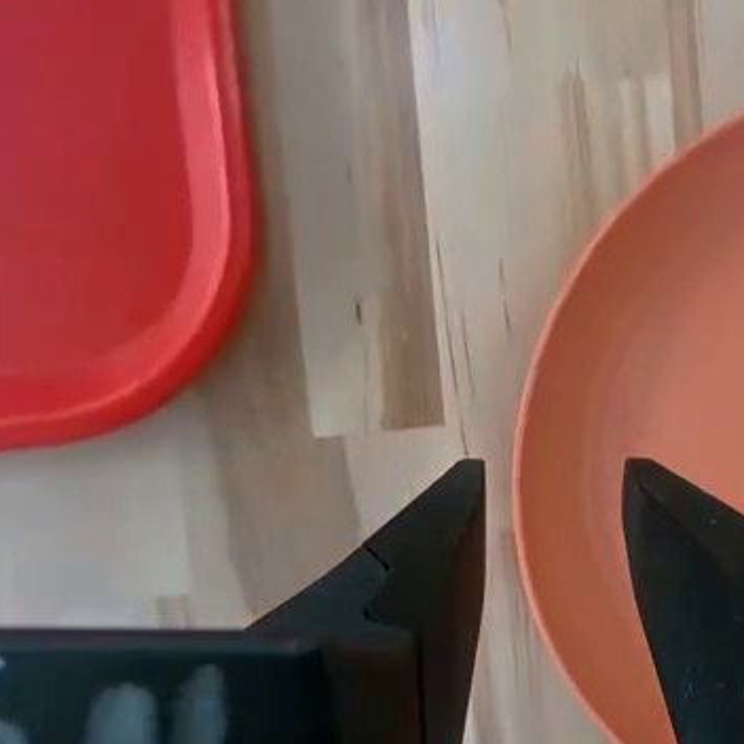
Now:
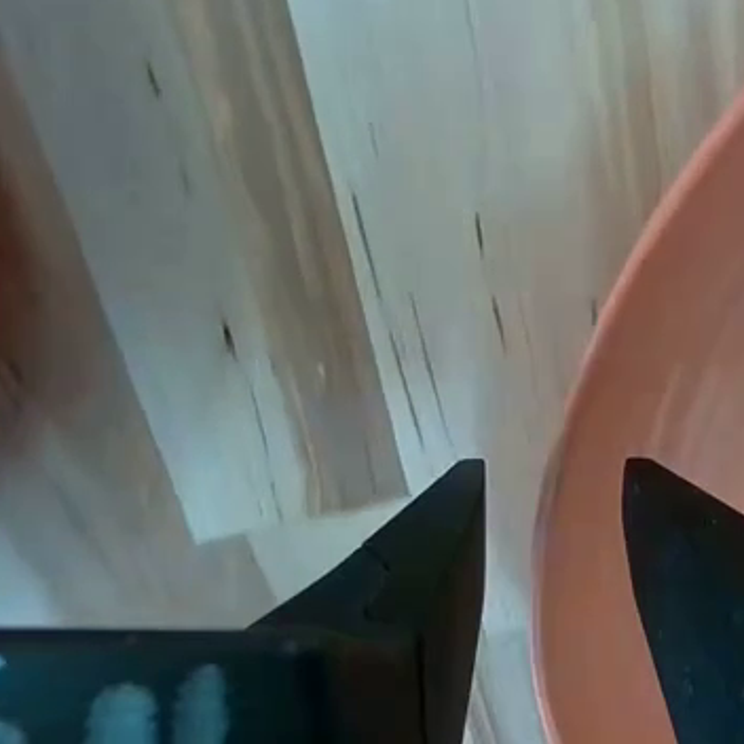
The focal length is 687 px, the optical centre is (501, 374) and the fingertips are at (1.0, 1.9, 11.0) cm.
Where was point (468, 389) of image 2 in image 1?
[485, 357]
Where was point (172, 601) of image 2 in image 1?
[289, 477]
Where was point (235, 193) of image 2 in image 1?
[378, 234]
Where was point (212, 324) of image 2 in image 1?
[350, 303]
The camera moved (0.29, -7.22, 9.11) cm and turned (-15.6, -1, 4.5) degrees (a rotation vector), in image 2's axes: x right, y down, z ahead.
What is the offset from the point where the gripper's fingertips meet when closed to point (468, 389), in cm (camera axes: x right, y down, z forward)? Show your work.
Match in image 1: (485, 357)
Lens distortion: small
With the camera's turn undone = (485, 357) rotated by (15.6, 1, -4.5) degrees = (488, 165)
Shift in y = 165 - 389 = -224 px
Pixels from centre = 165 - 374 = -209 px
Depth = (focal length * move down - pixels from centre * move ahead) / shift = (687 * (-7.22) - (-209) * 9.11) / (-224) = (-4960.14 - (-1903.99)) / (-224) = -3056.15 / (-224) = 13.6 cm
Right of the camera = (x - centre x) * depth / focal length = (468 - 501) * 13.6 / 687 = -0.7 cm
Down from the camera = (y - centre y) * depth / focal length = (389 - 374) * 13.6 / 687 = 0.3 cm
From the fingertips = (right, down, depth) - fingertips = (-0.7, 0.3, 13.6) - (1.0, 1.9, 11.0) = (-1.7, -1.6, 2.6) cm
Between the fingers? no
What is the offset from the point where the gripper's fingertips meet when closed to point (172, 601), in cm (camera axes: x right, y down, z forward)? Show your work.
Match in image 1: (289, 477)
Lens distortion: small
With the camera's turn undone = (289, 477) rotated by (15.6, 1, -4.5) degrees = (305, 305)
Shift in y = 305 - 601 = -296 px
Pixels from centre = 305 - 374 = -69 px
Depth = (focal length * move down - pixels from centre * move ahead) / shift = (687 * (-7.22) - (-69) * 9.11) / (-296) = (-4960.14 - (-628.59)) / (-296) = -4331.55 / (-296) = 14.6 cm
Right of the camera = (x - centre x) * depth / focal length = (172 - 501) * 14.6 / 687 = -7.0 cm
Down from the camera = (y - centre y) * depth / focal length = (601 - 374) * 14.6 / 687 = 4.8 cm
From the fingertips = (right, down, depth) - fingertips = (-7.0, 4.8, 14.6) - (1.0, 1.9, 11.0) = (-8.0, 2.9, 3.6) cm
Between the fingers? no
